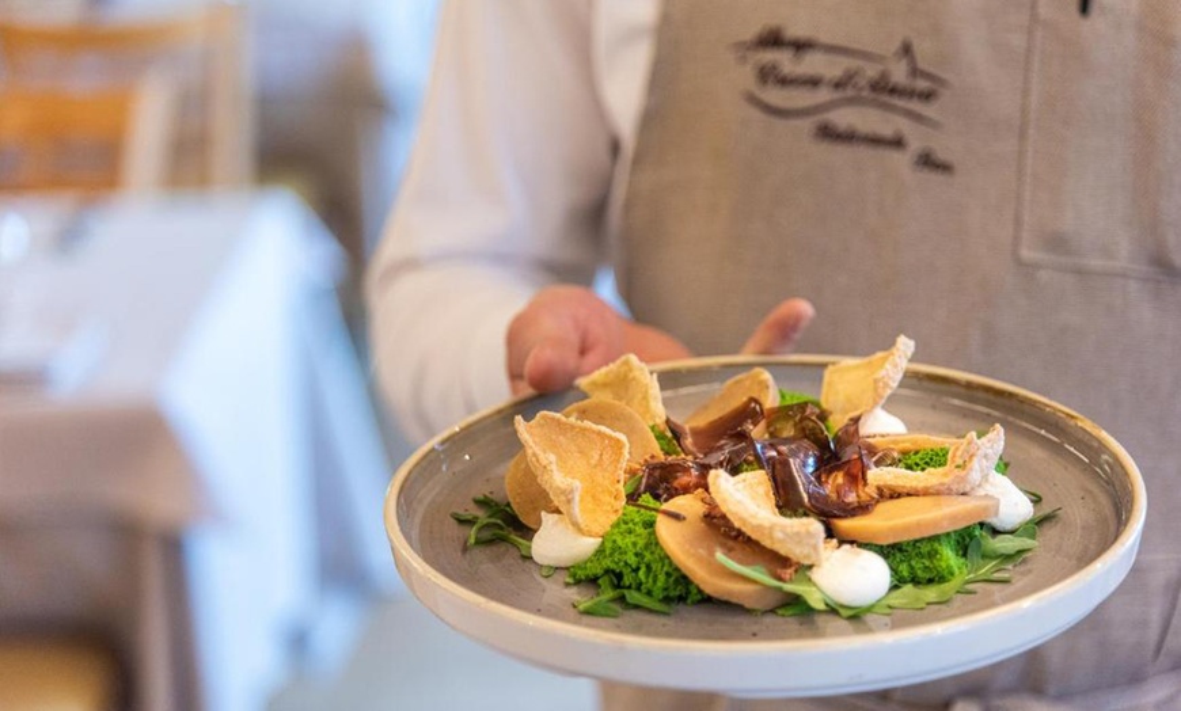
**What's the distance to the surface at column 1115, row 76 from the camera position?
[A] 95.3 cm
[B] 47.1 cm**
[A] 95.3 cm

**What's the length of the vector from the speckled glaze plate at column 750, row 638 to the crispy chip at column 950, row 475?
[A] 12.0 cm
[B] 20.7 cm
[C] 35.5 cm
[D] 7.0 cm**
[A] 12.0 cm

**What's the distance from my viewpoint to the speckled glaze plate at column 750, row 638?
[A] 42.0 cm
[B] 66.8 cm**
[B] 66.8 cm

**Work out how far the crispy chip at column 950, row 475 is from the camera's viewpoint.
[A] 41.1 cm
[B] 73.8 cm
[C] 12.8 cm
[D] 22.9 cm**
[B] 73.8 cm

